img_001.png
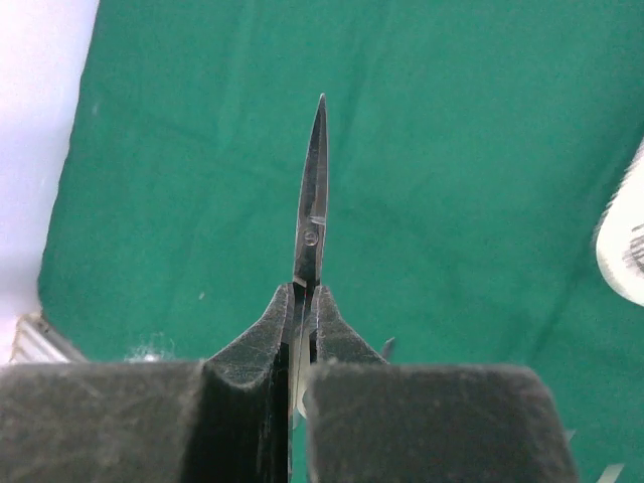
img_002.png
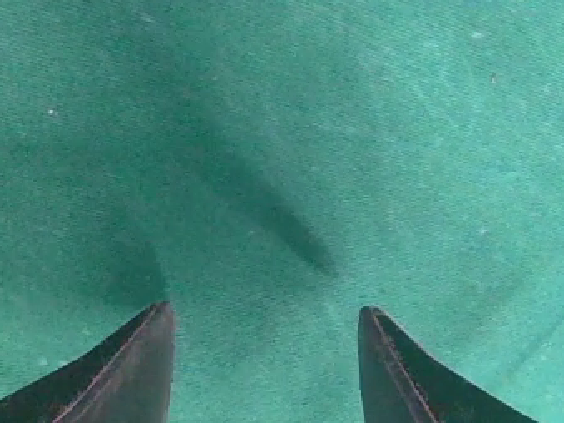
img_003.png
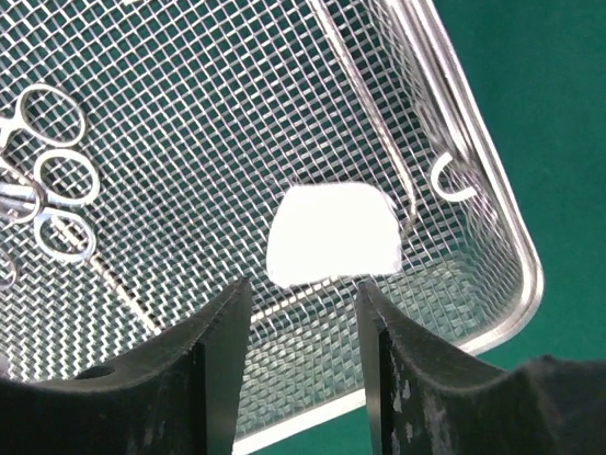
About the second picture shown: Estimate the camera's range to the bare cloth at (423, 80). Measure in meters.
0.146
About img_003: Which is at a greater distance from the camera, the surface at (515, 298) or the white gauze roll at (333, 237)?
white gauze roll at (333, 237)
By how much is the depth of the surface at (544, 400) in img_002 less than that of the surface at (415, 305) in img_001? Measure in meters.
0.105
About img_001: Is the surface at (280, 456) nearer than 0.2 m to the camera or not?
Yes
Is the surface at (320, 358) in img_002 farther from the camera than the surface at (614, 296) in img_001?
No
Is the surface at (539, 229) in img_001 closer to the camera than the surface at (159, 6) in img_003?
No
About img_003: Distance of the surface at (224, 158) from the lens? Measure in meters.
0.197
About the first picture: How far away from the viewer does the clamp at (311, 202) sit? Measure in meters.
0.137
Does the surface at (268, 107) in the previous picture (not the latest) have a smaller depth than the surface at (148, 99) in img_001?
Yes
